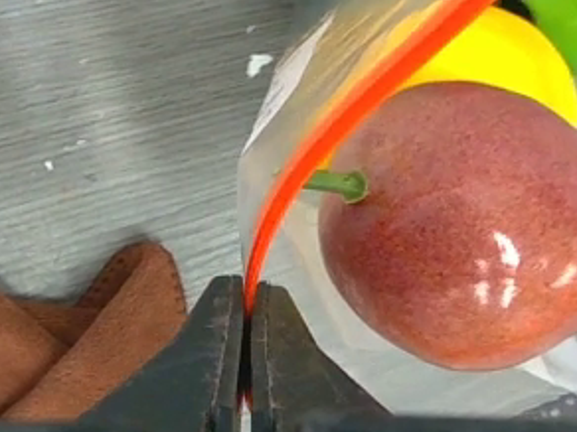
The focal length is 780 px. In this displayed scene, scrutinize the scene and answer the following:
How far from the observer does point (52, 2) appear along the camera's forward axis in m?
0.247

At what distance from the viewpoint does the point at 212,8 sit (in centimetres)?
27.0

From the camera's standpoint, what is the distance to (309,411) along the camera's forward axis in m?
0.085

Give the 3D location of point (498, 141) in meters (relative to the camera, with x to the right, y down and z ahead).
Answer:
(0.037, -0.013, 0.138)

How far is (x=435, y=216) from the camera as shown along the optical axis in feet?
0.437

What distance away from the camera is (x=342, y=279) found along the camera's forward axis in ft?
0.484

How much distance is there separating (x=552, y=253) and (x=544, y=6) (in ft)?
0.461

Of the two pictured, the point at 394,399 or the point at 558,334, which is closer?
the point at 558,334

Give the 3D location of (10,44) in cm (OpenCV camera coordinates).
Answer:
(-8.9, -5.5, 24.4)

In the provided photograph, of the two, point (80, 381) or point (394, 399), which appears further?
point (394, 399)

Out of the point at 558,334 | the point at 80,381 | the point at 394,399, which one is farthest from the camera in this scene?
the point at 394,399

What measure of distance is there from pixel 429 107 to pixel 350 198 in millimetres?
23

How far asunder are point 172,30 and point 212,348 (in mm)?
183

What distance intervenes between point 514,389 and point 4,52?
0.894 ft

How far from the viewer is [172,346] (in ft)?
0.349

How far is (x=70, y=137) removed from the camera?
0.849 feet

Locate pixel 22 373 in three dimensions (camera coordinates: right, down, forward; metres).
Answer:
(-0.086, 0.051, 0.247)

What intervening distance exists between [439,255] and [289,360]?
42mm

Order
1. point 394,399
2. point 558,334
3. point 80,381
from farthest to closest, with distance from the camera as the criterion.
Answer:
point 394,399 → point 80,381 → point 558,334

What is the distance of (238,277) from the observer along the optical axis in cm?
14.5

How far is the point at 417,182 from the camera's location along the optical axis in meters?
0.136

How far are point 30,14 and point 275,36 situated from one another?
0.285 ft
